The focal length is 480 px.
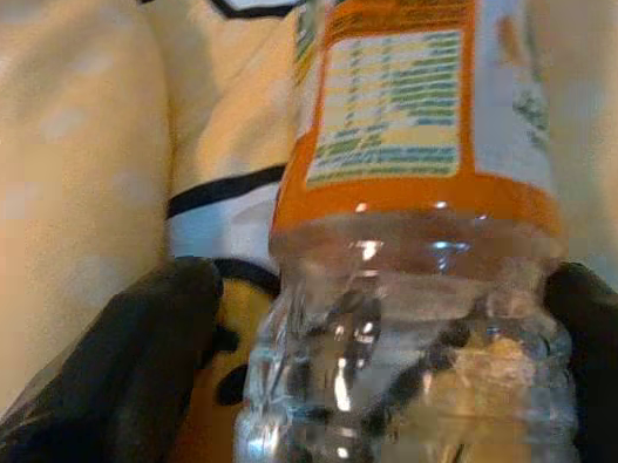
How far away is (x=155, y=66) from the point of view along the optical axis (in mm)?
149

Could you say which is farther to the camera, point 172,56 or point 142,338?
point 172,56

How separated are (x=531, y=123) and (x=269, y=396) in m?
0.061

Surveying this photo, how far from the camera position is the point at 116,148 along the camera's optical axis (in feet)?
0.394

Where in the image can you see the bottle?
[406, 308]

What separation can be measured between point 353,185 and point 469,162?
0.058 feet

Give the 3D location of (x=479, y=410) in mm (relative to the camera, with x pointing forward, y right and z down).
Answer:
(66, 24, 25)

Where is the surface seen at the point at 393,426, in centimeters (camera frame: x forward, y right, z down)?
(6.8, 1.2, 2.8)

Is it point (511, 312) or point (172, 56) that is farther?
point (172, 56)

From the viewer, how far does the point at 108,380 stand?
0.063 metres

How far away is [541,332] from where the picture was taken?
0.071 metres

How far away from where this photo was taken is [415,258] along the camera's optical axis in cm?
7.2

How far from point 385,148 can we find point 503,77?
0.024 m

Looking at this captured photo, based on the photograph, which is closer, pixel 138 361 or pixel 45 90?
pixel 138 361

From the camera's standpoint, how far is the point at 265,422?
0.074m

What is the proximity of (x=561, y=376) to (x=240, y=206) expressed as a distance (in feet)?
0.264

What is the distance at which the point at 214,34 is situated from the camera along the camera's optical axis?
164mm

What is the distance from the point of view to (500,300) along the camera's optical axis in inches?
2.80
